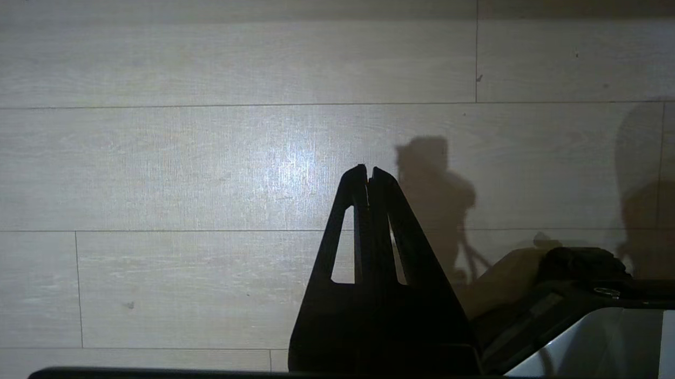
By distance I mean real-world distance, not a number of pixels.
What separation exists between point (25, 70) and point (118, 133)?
17.5cm

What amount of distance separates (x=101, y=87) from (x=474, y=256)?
644 mm

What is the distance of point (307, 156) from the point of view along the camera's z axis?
0.546 m

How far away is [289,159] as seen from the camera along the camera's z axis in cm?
54.7

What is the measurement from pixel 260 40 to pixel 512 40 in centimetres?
38.1

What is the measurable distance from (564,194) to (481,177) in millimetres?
133

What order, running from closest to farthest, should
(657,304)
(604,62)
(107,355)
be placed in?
1. (657,304)
2. (604,62)
3. (107,355)

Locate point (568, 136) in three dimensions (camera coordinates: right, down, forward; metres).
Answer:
(0.356, -0.082, 0.537)

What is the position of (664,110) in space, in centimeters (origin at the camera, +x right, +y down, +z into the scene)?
(49.7, -12.0, 53.1)

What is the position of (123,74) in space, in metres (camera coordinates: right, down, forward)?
(-0.333, -0.180, 0.544)

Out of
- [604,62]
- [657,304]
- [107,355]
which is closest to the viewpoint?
[657,304]

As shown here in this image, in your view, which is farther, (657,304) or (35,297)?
(35,297)

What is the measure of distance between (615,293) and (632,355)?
0.055 meters

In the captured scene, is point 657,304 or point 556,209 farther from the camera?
point 556,209

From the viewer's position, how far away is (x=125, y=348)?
57.4cm

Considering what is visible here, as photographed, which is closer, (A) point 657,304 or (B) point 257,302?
(A) point 657,304

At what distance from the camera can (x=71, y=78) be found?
0.547 metres

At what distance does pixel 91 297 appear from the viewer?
1.871ft

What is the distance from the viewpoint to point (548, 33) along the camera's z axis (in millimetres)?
526

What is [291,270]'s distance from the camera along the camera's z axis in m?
0.558

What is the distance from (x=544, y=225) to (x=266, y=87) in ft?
1.588

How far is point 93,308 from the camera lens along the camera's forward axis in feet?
1.874

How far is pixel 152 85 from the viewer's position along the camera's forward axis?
54.4cm
